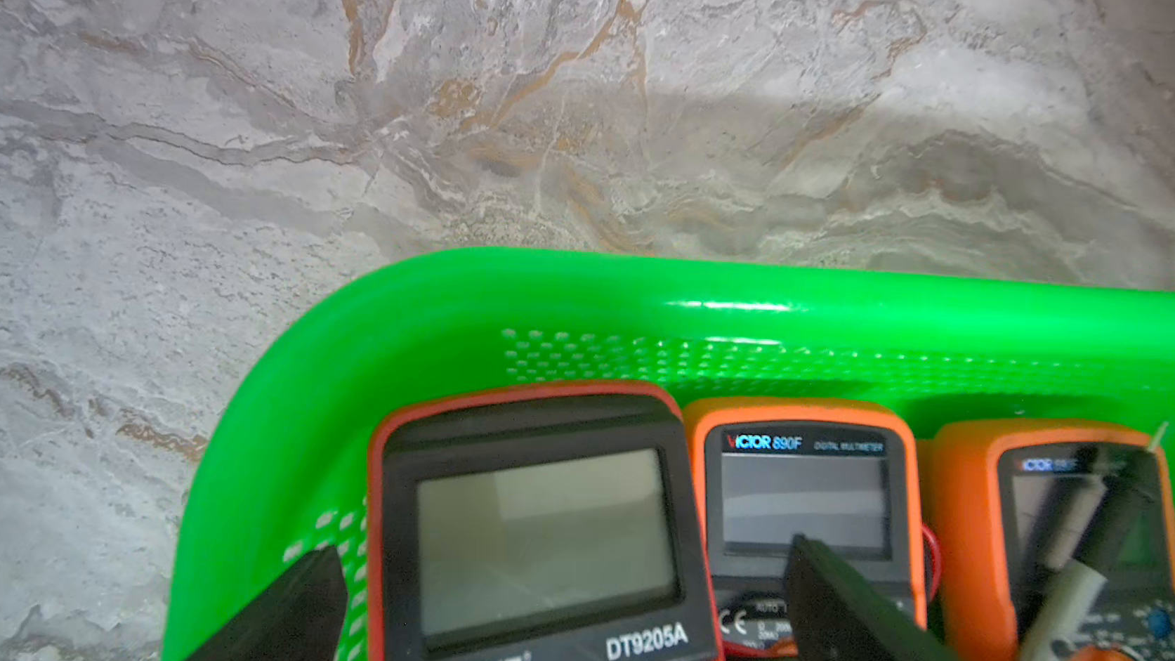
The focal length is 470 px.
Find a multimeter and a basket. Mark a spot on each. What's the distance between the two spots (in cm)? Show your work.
Multimeter: pixel (541, 591), depth ≈ 11.0 cm
Basket: pixel (943, 348), depth ≈ 12.8 cm
Difference in the image plane ≈ 12.0 cm
Depth difference = 12.8 - 11.0 = 1.8 cm
Straight-line distance = √(difference in the image plane² + depth difference²) = √(12.0² + 1.8²) = 12.1 cm
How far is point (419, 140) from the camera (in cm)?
21.4
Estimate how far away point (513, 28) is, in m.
0.224
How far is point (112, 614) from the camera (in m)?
0.181
